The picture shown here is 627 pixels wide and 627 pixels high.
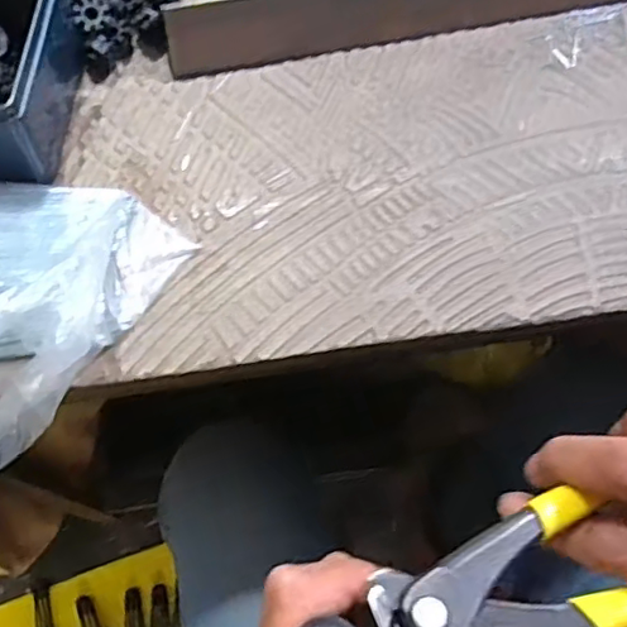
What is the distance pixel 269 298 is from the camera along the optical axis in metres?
0.344

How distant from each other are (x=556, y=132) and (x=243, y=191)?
6.49 inches

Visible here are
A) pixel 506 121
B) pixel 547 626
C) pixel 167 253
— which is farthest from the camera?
pixel 506 121

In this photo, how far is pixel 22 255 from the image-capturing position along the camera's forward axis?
0.321 meters

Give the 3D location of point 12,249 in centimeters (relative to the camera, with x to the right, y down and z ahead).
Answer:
(-14.1, -3.0, 32.2)

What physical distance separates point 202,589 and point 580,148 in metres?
0.393

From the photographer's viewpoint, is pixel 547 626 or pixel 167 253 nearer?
pixel 547 626

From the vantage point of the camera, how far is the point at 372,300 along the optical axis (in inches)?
13.62

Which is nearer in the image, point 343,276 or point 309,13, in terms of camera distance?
point 343,276

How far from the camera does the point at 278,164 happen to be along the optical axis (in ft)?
1.220

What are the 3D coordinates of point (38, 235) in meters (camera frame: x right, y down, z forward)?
(-0.132, -0.037, 0.330)

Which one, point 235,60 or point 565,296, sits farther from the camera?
point 235,60

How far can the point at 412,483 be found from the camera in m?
0.947

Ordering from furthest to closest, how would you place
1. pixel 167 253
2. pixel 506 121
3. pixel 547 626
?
pixel 506 121 > pixel 167 253 > pixel 547 626

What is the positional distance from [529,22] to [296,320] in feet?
0.725

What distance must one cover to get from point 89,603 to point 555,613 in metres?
0.929

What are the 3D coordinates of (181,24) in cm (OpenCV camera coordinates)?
(-7.1, -15.3, 37.5)

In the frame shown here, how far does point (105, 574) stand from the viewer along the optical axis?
1017mm

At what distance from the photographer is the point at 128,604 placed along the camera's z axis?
1.015 m

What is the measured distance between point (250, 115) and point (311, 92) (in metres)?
0.036

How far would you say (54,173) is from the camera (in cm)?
36.3

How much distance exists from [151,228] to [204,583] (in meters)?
0.304

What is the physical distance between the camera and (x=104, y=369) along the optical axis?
1.073ft
